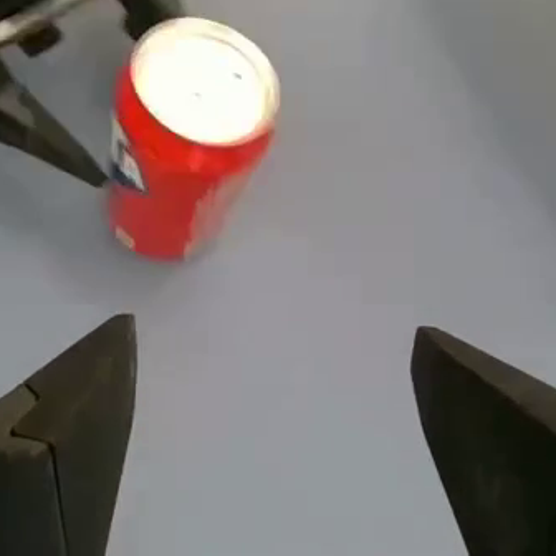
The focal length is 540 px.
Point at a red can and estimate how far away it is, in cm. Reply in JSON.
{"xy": [197, 103], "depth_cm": 18.2}
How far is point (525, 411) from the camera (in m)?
0.073
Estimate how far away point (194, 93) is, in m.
0.183
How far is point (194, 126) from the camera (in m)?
0.180
